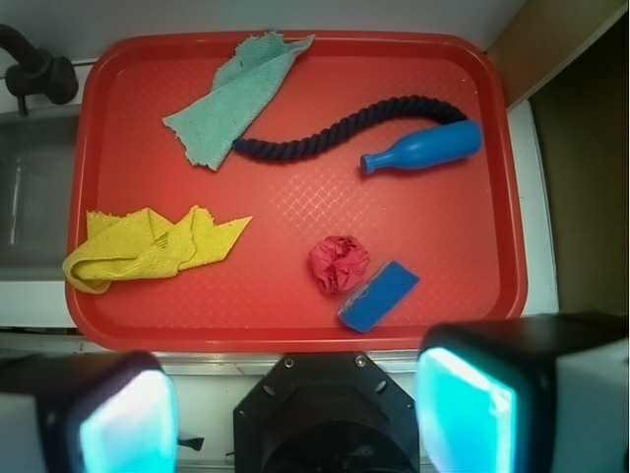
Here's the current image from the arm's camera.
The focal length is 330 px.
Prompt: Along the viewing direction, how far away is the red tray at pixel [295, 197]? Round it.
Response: approx. 30 cm

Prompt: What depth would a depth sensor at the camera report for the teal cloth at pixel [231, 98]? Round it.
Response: approx. 30 cm

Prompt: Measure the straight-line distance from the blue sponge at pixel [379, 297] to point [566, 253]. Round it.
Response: approx. 20 cm

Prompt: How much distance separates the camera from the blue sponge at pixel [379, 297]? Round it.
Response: approx. 27 cm

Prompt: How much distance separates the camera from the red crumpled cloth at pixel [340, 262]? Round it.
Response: approx. 26 cm

